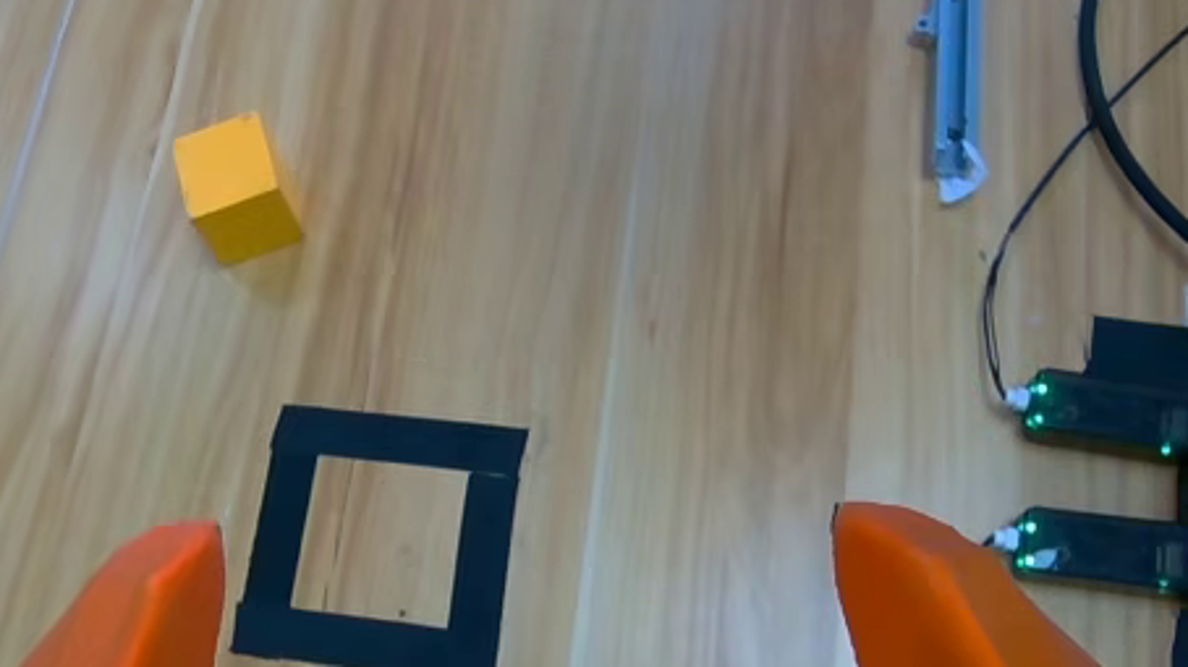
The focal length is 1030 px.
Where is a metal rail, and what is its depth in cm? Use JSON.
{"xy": [959, 19], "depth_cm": 40.9}
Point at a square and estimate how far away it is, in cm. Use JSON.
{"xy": [391, 443], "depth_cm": 41.0}
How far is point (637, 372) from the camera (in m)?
0.401
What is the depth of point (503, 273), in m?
0.423
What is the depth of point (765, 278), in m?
0.403
